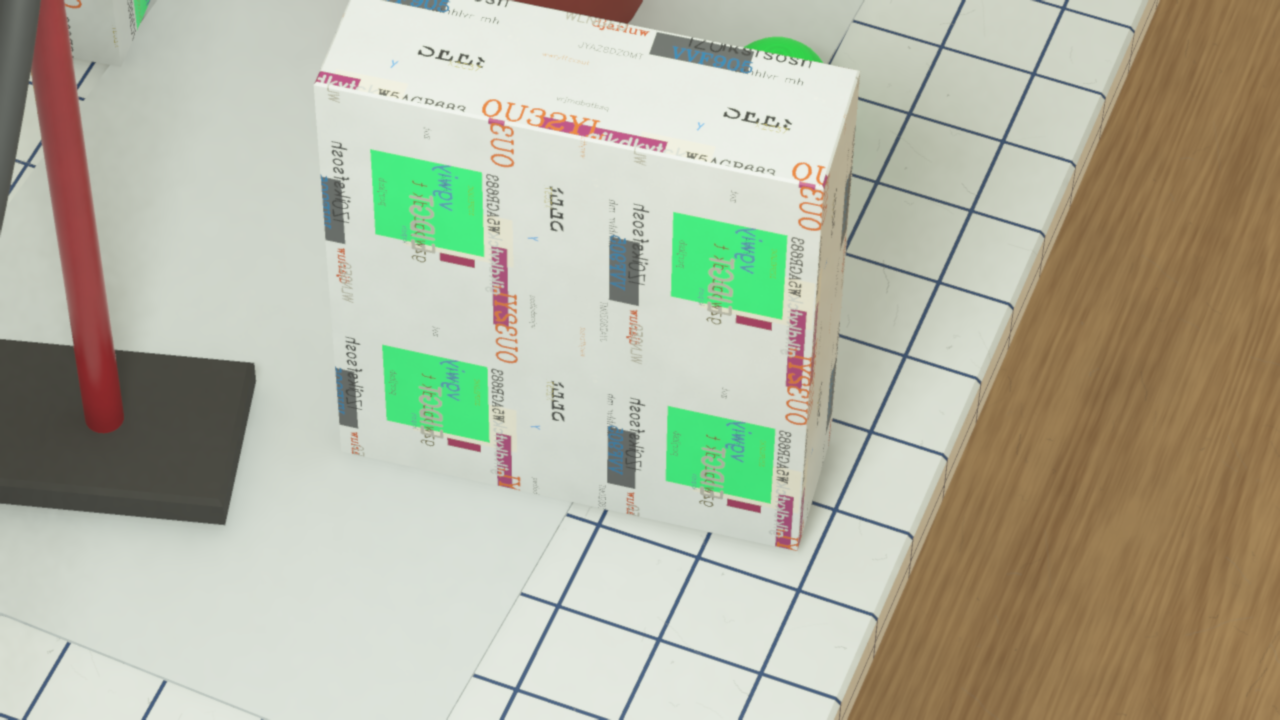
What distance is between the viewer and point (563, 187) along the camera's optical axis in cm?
133.2

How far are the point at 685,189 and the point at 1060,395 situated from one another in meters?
1.114

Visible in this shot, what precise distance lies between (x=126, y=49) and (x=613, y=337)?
309mm

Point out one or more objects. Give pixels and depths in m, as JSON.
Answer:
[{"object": "box", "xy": [586, 258], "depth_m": 1.358}]

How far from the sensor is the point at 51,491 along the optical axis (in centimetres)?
145.3

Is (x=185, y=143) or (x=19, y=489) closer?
(x=19, y=489)

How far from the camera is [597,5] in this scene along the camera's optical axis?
1.587 meters

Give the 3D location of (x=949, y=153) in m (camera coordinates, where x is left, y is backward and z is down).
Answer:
(-0.120, -1.577, -0.080)

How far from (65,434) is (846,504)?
0.284 meters

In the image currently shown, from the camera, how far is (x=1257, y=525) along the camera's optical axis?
2346 millimetres

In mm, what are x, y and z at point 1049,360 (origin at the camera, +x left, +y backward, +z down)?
(-244, -2420, 0)

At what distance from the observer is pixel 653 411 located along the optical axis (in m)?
1.413

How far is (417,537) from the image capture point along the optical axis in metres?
1.458

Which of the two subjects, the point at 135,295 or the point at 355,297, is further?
the point at 135,295

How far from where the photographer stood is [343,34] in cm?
133.8

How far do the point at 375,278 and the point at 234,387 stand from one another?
109 mm

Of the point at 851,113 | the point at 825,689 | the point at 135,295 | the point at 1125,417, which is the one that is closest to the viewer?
the point at 851,113

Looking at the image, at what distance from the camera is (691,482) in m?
1.439
